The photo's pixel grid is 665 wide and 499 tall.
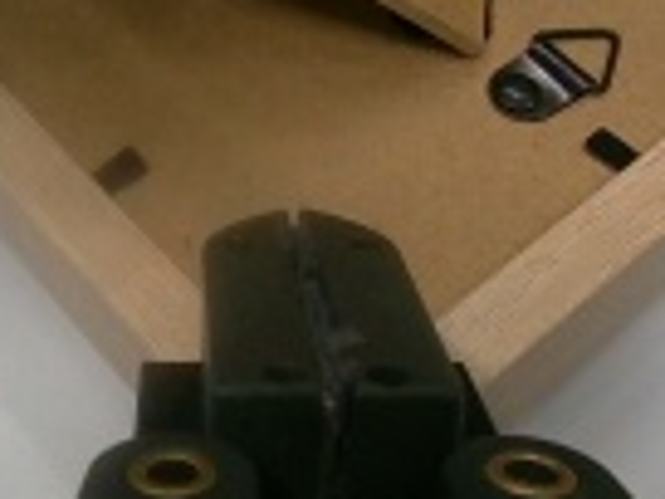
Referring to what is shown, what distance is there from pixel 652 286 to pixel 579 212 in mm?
19

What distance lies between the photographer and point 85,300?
0.13 meters

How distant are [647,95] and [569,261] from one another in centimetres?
3.0

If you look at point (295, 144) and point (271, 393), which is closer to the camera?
point (271, 393)

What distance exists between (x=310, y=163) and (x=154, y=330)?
0.04 meters

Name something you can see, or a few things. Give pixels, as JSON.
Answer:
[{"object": "small metal triangular hanger", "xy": [554, 70]}]

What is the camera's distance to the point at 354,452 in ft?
0.24

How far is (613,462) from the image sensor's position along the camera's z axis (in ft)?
0.47

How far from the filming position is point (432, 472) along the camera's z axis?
7.2cm

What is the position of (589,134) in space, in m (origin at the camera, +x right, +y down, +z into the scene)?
(0.031, -0.014, 0.137)

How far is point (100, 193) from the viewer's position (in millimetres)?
128

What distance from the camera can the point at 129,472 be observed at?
6.7 cm

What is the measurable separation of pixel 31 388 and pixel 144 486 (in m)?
0.09

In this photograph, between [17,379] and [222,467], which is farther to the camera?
[17,379]

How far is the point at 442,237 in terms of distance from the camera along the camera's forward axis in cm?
12.8

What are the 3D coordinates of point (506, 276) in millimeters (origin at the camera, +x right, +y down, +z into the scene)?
(19, 3, 123)

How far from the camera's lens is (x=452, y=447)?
2.88 inches
